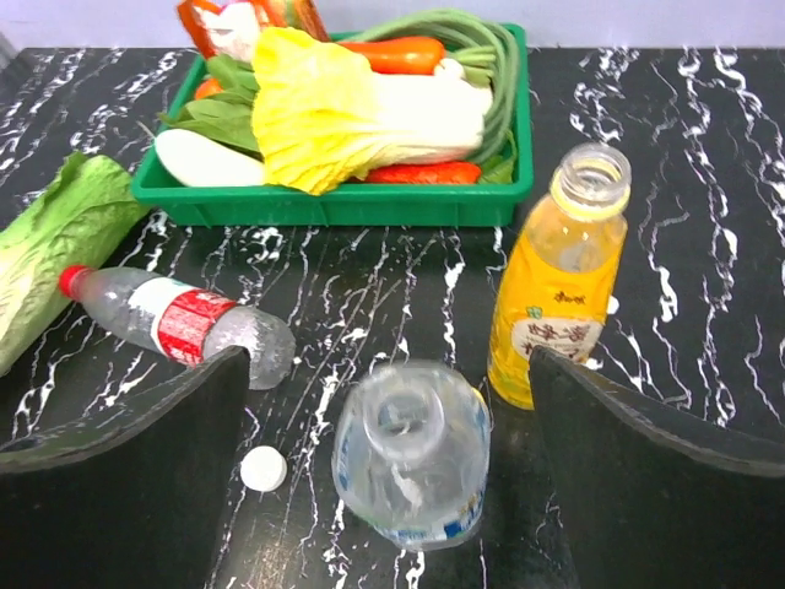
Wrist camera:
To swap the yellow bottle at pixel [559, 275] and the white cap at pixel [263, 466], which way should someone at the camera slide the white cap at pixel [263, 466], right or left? right
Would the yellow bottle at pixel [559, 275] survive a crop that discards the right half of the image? no
